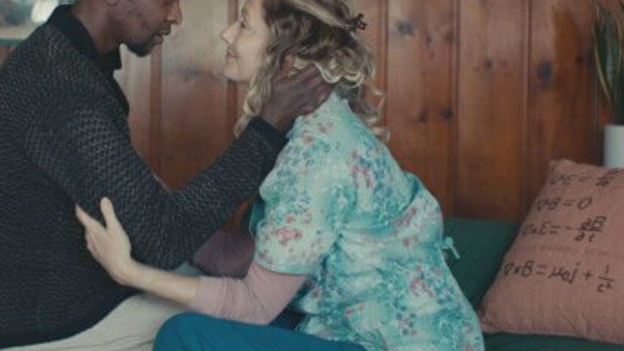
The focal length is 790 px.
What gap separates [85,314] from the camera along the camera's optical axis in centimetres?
155

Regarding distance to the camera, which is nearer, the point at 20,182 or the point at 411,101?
the point at 20,182

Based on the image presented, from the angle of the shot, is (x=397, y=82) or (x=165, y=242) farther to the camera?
(x=397, y=82)

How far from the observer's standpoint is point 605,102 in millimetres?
3494

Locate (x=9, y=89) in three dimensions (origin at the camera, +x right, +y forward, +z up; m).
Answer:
(-0.57, 1.44, 0.16)

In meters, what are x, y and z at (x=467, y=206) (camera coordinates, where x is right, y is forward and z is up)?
(0.65, 3.47, -0.13)

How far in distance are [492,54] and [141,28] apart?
2.09m

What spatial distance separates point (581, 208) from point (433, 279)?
55 cm

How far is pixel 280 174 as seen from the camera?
55.4 inches

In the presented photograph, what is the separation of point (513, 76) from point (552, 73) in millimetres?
167

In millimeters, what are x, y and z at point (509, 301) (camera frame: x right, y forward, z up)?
(430, 1830, -275)

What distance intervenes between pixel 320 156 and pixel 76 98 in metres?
0.45

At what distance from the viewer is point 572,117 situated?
3487 mm

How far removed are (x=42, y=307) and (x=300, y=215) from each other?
56 cm

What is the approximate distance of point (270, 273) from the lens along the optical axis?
1.41m

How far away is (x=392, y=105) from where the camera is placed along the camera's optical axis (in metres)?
3.36

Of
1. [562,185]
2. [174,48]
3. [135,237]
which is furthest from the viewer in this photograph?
[174,48]

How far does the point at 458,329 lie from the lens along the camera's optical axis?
58.7 inches

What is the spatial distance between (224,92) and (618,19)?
1.68 metres

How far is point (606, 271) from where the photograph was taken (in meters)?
1.74

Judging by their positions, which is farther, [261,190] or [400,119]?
[400,119]

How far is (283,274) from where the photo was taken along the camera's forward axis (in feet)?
4.61

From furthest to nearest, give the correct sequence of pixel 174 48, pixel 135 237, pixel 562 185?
pixel 174 48 → pixel 562 185 → pixel 135 237
